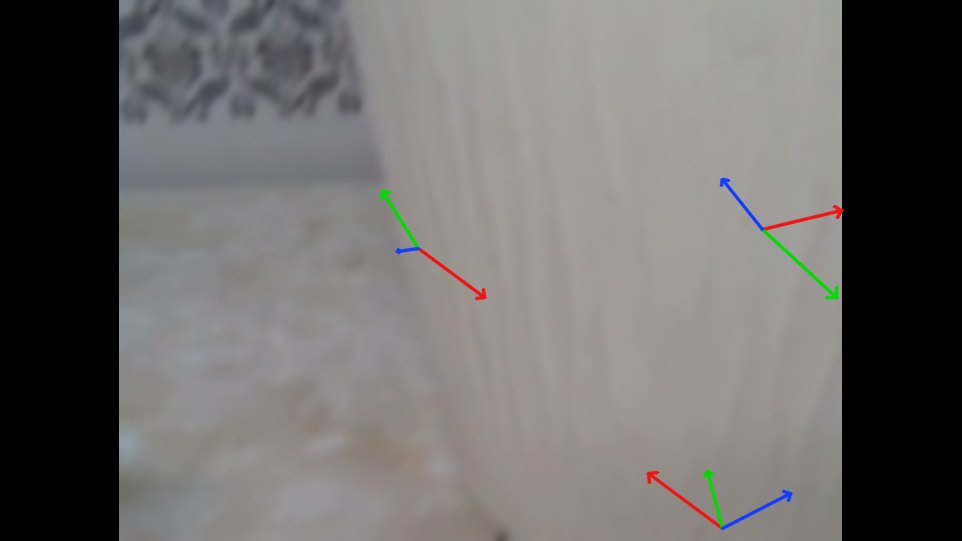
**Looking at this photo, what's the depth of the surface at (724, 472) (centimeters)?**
22.7

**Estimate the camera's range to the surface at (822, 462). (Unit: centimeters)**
22.0

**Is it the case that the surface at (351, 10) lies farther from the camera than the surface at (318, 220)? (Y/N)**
N.

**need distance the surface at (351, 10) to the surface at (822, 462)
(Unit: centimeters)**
16.2

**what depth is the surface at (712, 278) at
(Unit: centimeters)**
19.1

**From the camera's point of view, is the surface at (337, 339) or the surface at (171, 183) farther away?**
surface at (171, 183)

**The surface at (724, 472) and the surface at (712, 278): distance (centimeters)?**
6.3

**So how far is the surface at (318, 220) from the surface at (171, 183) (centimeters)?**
11.1

